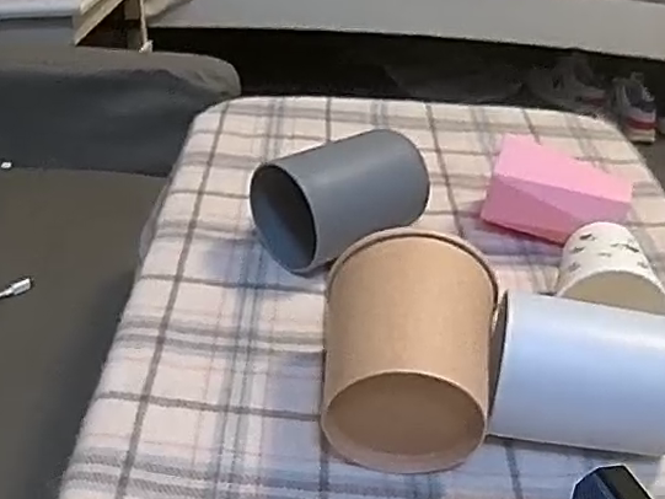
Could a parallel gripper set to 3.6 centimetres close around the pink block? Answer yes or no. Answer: no
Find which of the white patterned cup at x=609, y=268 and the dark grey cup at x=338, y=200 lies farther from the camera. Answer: dark grey cup
